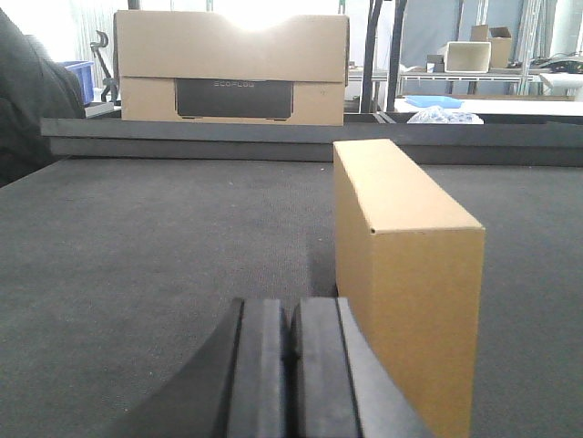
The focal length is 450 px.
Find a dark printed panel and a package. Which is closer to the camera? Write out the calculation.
Dark printed panel: pixel (234, 99), depth ~ 93.8 cm
Package: pixel (405, 265), depth ~ 21.7 cm
Comparison: 21.7 < 93.8
Closer: package
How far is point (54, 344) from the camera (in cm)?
36.5
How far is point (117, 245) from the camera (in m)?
0.547
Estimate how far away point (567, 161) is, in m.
0.938
